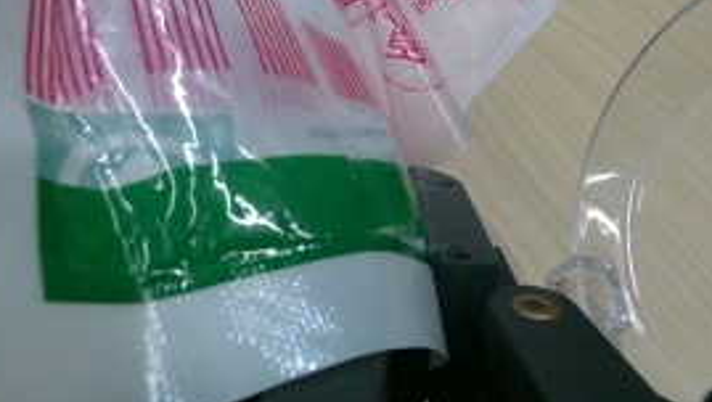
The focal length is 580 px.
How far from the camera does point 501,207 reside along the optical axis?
0.870 ft

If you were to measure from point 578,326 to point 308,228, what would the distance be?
36mm

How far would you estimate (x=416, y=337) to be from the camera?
0.075 m

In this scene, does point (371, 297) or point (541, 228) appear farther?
point (541, 228)

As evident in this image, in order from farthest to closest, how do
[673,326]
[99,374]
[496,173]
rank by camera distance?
1. [496,173]
2. [673,326]
3. [99,374]

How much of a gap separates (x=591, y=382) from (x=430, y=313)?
24mm

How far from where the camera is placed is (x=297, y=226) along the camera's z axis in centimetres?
7.5

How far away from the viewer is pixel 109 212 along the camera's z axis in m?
0.071

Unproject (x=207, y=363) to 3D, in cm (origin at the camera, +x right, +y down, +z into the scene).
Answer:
(-1.7, 1.9, 6.6)

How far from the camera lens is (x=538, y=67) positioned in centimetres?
32.2

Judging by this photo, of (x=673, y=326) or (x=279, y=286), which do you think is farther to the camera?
(x=673, y=326)

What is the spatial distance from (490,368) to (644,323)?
0.195 meters

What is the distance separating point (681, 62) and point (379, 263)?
0.277 ft

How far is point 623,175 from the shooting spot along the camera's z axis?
0.130 metres

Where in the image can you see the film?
(218, 220)

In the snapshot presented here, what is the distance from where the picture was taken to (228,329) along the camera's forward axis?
0.223 ft

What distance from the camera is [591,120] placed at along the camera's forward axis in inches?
11.97

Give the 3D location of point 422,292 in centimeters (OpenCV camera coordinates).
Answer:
(0.9, 1.3, 8.0)
